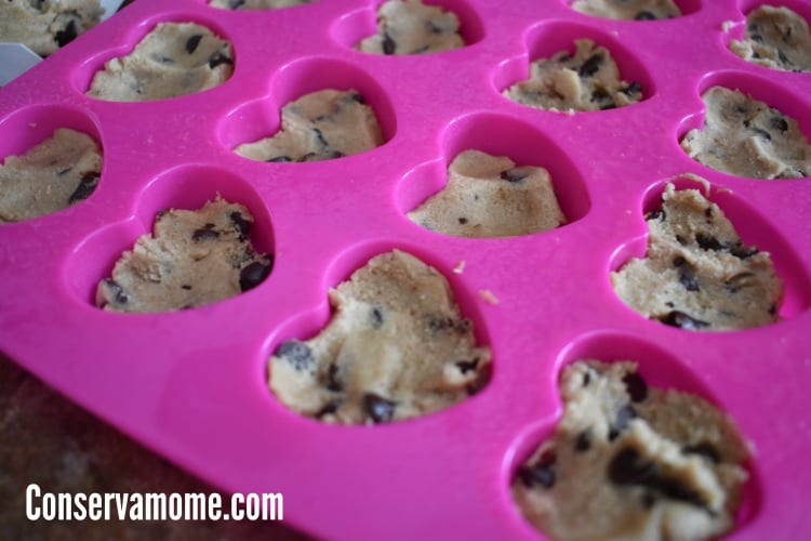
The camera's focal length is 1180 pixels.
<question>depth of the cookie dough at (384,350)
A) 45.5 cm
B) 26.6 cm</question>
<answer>B</answer>
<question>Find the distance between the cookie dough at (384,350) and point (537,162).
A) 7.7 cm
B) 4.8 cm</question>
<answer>A</answer>
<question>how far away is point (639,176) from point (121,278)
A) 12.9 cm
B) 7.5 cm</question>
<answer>A</answer>
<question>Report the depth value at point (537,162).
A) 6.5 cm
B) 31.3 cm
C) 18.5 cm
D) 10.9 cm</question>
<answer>B</answer>
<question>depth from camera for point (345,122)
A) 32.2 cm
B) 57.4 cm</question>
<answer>A</answer>
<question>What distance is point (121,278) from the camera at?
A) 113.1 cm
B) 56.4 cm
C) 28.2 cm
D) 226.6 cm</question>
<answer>C</answer>
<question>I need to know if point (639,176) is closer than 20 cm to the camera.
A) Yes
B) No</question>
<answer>B</answer>
